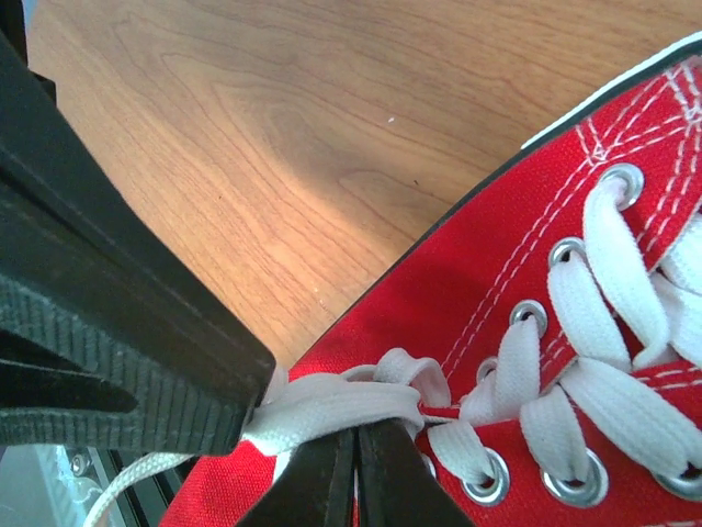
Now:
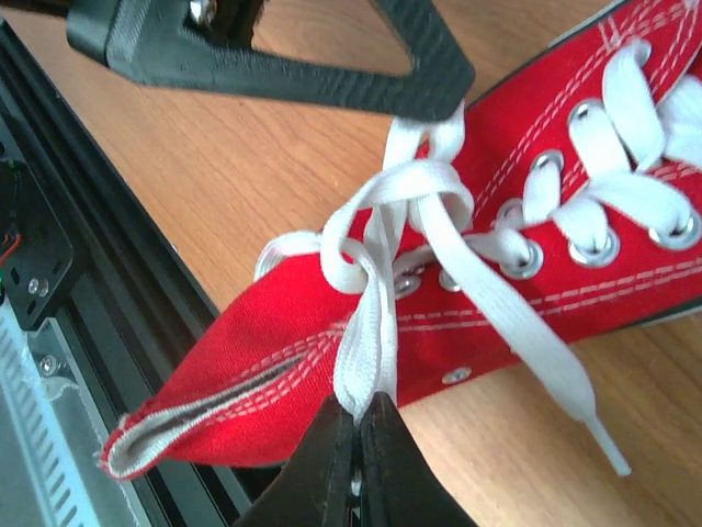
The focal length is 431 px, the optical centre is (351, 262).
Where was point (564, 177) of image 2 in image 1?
[546, 346]
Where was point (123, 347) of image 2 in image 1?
hidden
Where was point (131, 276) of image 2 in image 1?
hidden
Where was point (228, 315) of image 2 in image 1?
[201, 471]
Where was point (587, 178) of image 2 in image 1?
[574, 355]
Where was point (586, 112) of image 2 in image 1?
[568, 256]
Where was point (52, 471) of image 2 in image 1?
out of view
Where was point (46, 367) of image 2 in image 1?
[75, 467]
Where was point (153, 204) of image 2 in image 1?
hidden
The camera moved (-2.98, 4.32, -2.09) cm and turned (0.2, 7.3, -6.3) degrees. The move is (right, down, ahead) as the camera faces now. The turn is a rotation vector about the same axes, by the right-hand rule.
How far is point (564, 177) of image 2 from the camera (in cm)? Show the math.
Match in image 1: (546, 346)
Lens distortion: small
Corrected for the turn = (546, 346) rotated by (-0.2, -7.3, 6.3) degrees = (474, 361)
Parallax in y = 361 − 177 = 184 px
Pixels from centre = 361 − 262 = 99 px
Depth = (focal length × move down − pixels from centre × move ahead) ÷ parallax = (431 × 4.32 − 99 × (-2.09)) ÷ 184 = (1861.92 − (-206.91)) ÷ 184 = 2068.83 ÷ 184 = 11.2 cm
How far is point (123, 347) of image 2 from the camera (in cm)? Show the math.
Match in image 1: hidden, so can't triangulate
Depth ≈ 23.9 cm
